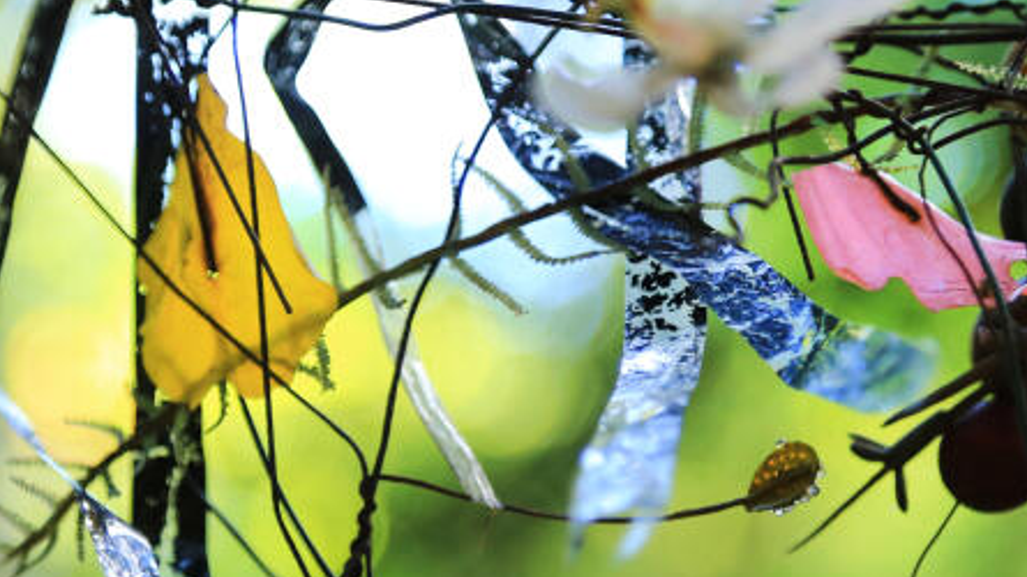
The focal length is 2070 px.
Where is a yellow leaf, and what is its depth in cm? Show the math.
Pixel: (227, 278)
Opposite edges: (208, 79), (238, 391)
Size in the image = √((238 - 208)² + (391 - 79)²) = 313 px
Actual size ≈ 4.2 cm
Distance from the camera = focal length × actual size / size in the image = 2070 × 4.2 / 313 = 27.8 cm
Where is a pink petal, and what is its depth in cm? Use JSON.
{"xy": [910, 238], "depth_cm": 27.9}
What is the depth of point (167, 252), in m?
0.276
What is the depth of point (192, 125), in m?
0.270
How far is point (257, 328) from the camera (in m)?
0.274
